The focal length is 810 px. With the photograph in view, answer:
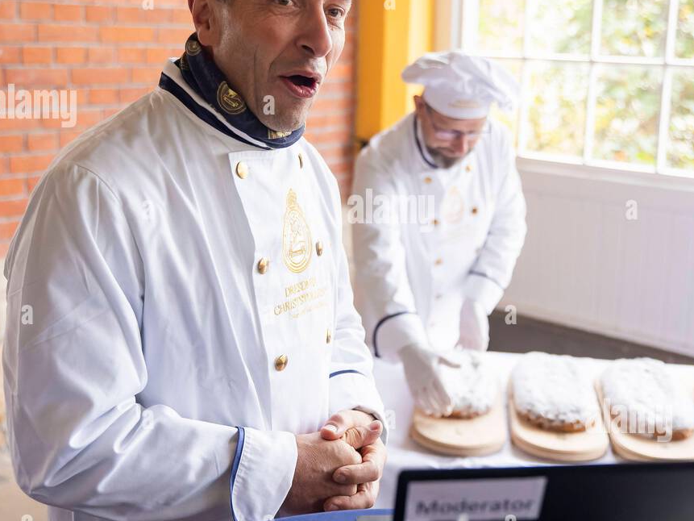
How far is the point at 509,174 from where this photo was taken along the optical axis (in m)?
2.86

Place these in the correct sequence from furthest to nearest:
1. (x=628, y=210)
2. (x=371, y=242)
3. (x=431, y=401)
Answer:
(x=628, y=210)
(x=371, y=242)
(x=431, y=401)

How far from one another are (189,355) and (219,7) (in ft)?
1.75

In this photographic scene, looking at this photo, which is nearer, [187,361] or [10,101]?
[187,361]

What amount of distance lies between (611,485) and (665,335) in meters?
3.60

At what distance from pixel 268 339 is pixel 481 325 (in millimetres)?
1428

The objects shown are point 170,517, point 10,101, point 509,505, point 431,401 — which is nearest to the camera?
point 509,505

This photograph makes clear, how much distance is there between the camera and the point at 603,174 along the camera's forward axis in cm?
409

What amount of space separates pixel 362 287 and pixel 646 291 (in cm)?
214

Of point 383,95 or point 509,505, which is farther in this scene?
point 383,95

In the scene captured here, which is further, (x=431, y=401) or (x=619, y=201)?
(x=619, y=201)

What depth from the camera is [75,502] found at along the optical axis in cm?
112

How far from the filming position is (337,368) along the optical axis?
1539 mm

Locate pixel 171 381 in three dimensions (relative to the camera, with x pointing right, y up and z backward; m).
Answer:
(-0.26, -0.18, -1.21)

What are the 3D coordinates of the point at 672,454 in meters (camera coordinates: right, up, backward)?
(0.68, -0.41, -1.68)

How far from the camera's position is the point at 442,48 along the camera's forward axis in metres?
4.58

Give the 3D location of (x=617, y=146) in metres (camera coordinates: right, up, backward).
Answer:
(1.38, 0.58, -4.08)

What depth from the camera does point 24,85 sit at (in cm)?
302

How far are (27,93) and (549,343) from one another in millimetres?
2712

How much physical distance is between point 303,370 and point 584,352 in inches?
119

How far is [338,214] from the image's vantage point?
1.55 metres

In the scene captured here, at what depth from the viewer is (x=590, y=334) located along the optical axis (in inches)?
164

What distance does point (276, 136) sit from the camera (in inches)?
51.4
